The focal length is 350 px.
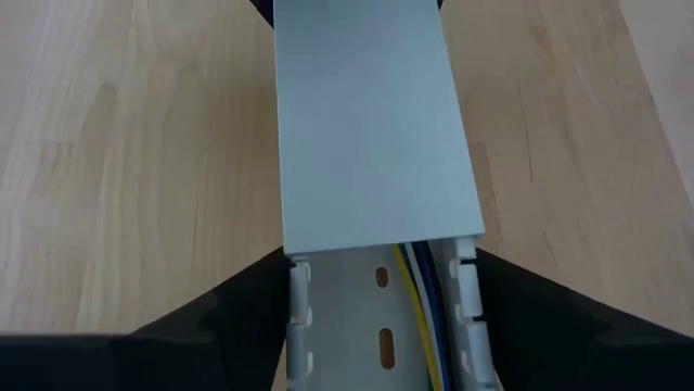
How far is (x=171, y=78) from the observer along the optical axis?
6.61 inches

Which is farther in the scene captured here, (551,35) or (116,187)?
(551,35)

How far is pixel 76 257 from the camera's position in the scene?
142 millimetres

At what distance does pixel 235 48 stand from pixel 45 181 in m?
0.10

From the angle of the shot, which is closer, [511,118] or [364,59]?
[364,59]

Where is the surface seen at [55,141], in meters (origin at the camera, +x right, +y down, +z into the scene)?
(-0.133, -0.026, 0.157)

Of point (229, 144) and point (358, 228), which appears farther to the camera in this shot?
point (229, 144)

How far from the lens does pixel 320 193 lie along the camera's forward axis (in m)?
0.09

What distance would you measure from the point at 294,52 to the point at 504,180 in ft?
0.35

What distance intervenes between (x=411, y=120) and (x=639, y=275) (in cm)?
12.5

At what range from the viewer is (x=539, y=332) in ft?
0.23

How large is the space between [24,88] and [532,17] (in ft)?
0.83

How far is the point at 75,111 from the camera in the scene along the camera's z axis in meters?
0.16

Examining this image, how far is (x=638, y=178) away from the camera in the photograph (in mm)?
155

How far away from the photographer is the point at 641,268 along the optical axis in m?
0.14

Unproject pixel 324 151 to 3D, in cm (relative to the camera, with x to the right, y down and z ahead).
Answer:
(-0.7, -1.2, 9.1)

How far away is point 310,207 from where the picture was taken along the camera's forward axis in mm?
87

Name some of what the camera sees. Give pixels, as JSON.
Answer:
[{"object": "cables", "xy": [420, 319]}]
